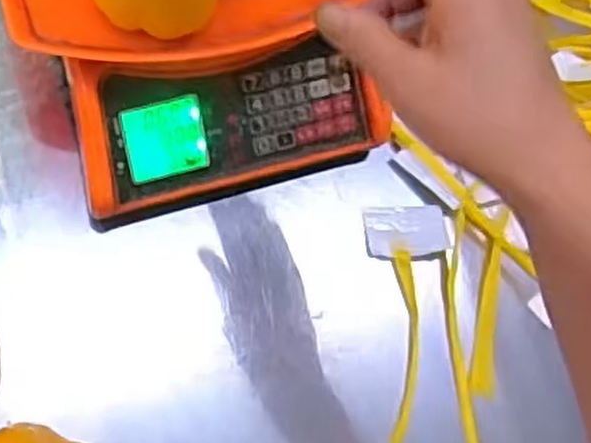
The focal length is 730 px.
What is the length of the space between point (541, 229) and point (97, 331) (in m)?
0.584

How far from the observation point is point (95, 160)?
49.7 centimetres

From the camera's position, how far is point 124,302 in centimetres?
81.3

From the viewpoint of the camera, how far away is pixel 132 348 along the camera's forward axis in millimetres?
819

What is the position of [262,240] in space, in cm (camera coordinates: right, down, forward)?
(-4.0, 2.0, 80.9)

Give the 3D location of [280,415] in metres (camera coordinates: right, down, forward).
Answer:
(-0.023, 0.205, 0.822)

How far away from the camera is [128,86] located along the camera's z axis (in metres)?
0.501

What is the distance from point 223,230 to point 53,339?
22.4 centimetres

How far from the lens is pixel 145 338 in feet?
2.695

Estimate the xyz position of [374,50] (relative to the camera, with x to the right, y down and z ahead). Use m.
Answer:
(0.033, -0.078, 0.342)

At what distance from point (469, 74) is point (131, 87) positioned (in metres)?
0.259

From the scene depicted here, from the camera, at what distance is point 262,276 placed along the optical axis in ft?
2.681

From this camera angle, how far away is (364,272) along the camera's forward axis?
2.645 ft

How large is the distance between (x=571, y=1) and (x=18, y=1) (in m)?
0.504

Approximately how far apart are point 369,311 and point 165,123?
366 millimetres

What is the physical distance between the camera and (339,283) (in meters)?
0.809

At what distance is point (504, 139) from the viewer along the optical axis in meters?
0.328

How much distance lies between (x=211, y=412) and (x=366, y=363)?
6.92 inches
